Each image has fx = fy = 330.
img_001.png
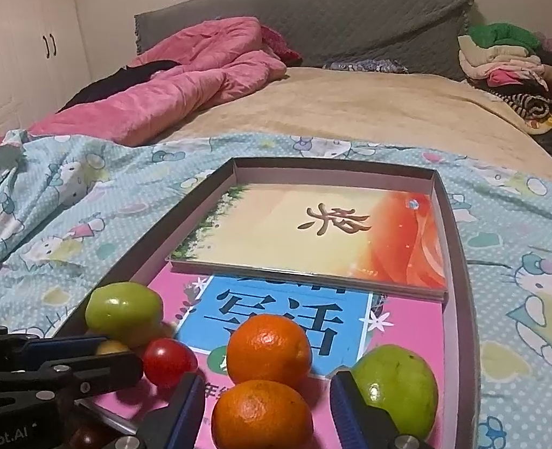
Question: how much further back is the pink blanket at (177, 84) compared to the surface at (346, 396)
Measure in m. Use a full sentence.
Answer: The range offset of the pink blanket at (177, 84) beyond the surface at (346, 396) is 0.682 metres.

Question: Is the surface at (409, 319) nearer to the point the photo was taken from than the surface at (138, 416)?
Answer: Nope

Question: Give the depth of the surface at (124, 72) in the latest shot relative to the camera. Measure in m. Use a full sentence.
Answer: From the look of it, the surface at (124, 72) in the latest shot is 1.364 metres from the camera.

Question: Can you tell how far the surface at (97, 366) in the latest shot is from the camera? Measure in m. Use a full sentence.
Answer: The image puts the surface at (97, 366) in the latest shot at a depth of 0.122 metres.

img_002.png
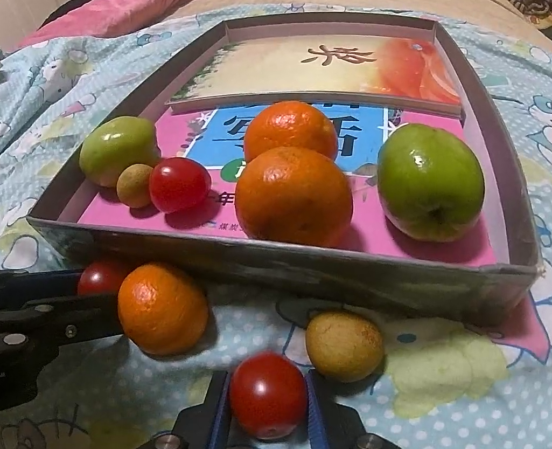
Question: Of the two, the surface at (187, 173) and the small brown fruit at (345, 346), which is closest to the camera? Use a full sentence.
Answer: In this photo, of the surface at (187, 173) and the small brown fruit at (345, 346), the one closer to the camera is the small brown fruit at (345, 346).

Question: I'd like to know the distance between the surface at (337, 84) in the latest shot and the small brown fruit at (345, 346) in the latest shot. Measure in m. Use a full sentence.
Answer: The estimated distance from the small brown fruit at (345, 346) in the latest shot to the surface at (337, 84) in the latest shot is 0.171 metres.

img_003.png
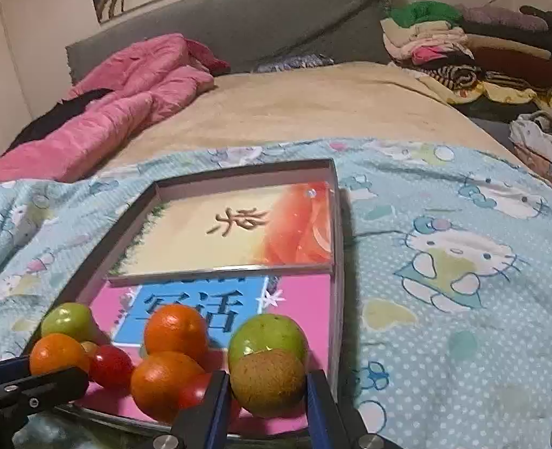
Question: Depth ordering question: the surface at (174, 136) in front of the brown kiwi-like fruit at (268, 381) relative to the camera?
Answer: Nope

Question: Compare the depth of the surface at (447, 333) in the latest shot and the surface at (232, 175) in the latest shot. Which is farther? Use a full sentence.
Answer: As for the surface at (447, 333) in the latest shot and the surface at (232, 175) in the latest shot, the farther away is the surface at (232, 175) in the latest shot.

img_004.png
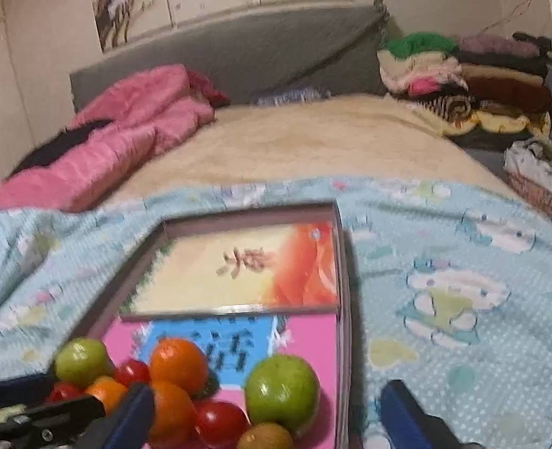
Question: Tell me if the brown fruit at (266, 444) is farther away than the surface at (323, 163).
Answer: Nope

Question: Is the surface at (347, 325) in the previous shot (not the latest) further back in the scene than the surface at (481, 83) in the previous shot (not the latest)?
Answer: Nope

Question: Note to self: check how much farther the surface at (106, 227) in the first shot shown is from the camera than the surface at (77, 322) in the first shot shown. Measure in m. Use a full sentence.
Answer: Taking the surface at (77, 322) in the first shot shown as the reference, the surface at (106, 227) in the first shot shown is farther away by 0.139 metres.

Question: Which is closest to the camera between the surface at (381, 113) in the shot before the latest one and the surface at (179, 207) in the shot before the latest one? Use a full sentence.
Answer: Between the surface at (381, 113) in the shot before the latest one and the surface at (179, 207) in the shot before the latest one, the one closer to the camera is the surface at (179, 207) in the shot before the latest one.

